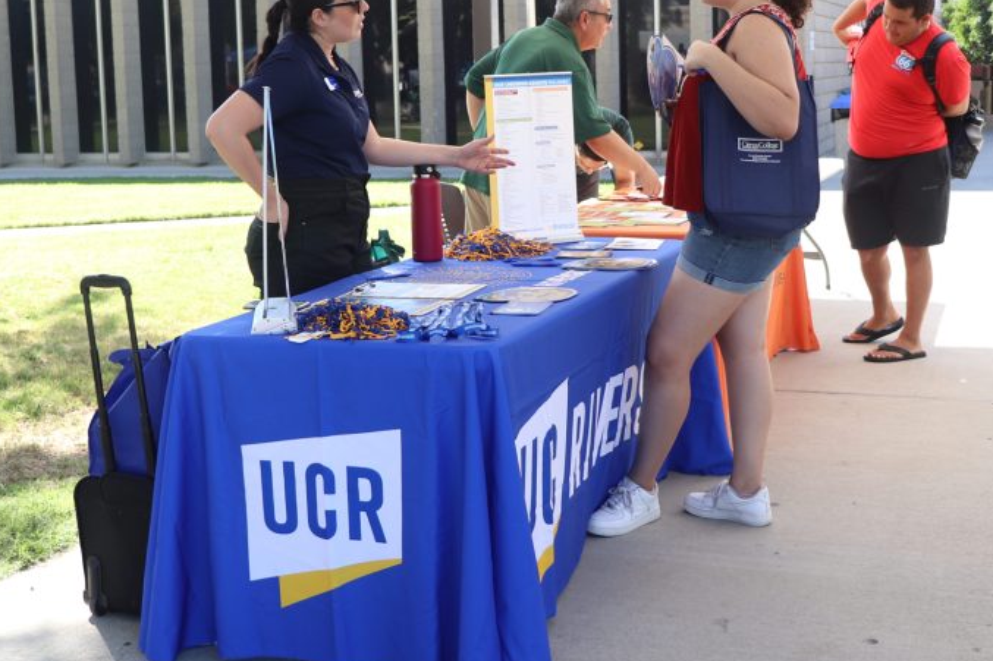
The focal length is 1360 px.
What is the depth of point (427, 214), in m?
4.38
